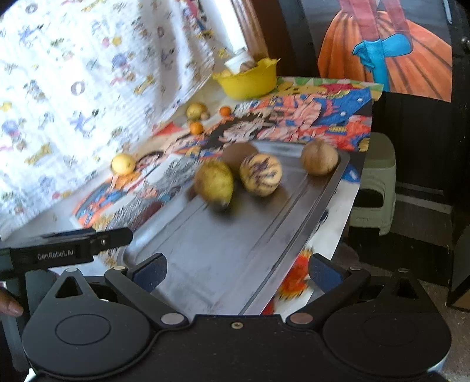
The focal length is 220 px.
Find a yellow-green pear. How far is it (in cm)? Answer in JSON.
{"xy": [214, 184], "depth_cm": 26.6}
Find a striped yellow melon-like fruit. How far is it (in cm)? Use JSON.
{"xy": [260, 175], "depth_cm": 25.0}
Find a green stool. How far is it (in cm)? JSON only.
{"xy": [373, 188], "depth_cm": 70.5}
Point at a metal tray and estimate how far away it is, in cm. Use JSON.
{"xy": [229, 253], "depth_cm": 22.6}
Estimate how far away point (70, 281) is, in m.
0.066
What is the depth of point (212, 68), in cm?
61.6
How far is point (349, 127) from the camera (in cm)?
33.7
